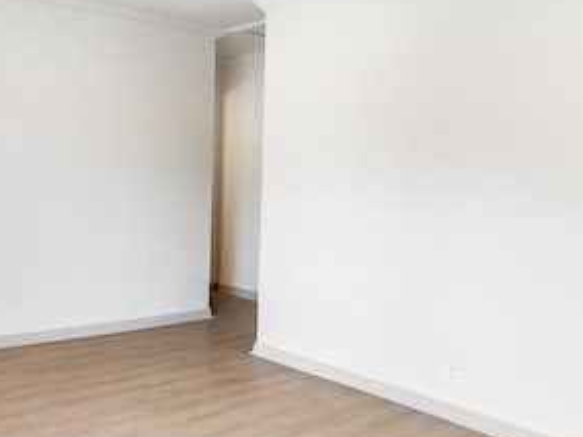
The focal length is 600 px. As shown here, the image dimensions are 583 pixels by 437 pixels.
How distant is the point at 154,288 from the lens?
502 centimetres

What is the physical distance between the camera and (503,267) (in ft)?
11.0

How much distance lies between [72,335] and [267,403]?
176 centimetres

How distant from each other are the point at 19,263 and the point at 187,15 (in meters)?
2.39

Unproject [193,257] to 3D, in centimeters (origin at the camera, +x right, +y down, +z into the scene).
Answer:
(-88, 34, 532)

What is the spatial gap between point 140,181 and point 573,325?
122 inches

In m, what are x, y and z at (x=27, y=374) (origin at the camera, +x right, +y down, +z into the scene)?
(-1.64, 0.98, 3.57)

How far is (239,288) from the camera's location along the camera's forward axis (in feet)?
21.8

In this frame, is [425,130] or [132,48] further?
[132,48]

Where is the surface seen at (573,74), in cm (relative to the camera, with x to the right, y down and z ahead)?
(125, -68, 313)

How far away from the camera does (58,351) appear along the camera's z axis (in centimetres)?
410

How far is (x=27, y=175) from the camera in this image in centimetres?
411

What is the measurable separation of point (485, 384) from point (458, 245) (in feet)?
2.34

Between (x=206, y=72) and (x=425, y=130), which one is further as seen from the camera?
(x=206, y=72)

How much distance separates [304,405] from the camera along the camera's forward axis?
3562 millimetres

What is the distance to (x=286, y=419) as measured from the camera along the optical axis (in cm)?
333

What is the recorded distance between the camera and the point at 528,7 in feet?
10.6

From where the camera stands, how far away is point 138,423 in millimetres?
3064

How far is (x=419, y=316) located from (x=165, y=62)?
9.31ft

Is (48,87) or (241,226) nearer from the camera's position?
(48,87)

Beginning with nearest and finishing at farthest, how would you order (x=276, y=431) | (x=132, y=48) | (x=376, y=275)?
(x=276, y=431)
(x=376, y=275)
(x=132, y=48)

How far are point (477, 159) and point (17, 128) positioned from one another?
2967mm

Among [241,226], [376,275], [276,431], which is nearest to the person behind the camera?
[276,431]
